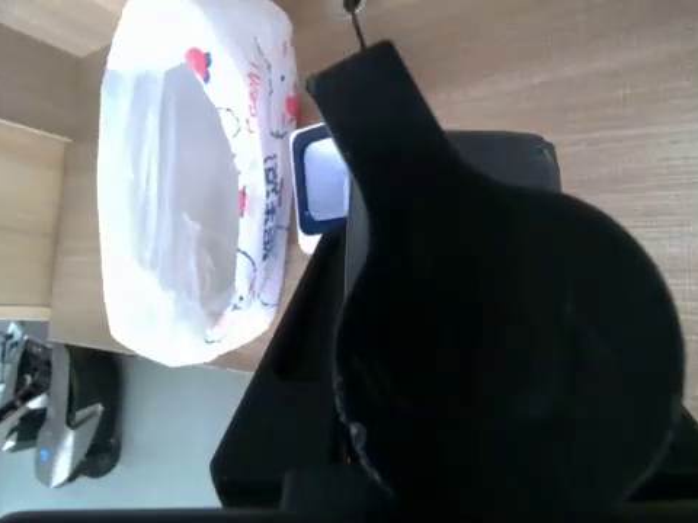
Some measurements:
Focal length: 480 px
Not the pixel distance, the real one: how far is the spot at pixel (204, 268) from the bag at (186, 218)? Tell me briefly. Answer: Approximately 0.061 m.
Estimate the distance from the camera to the bag at (186, 218). Tell me briefly. Answer: Somewhere near 0.567 m.
How far is the spot at pixel (623, 122) away from the spot at pixel (3, 250)? Tell me briefly. Answer: Just about 0.856 m.
Along the viewing direction, how far away is the spot at pixel (623, 122)? Tell me briefly. Answer: 0.316 m or so.
Estimate the distance from the camera to the spot at pixel (22, 411). Answer in a sentence. Answer: The spot at pixel (22, 411) sits about 1.440 m away.
The spot at pixel (144, 61) is how far from the camera? Tell me briefly. Answer: Depth: 0.485 m.
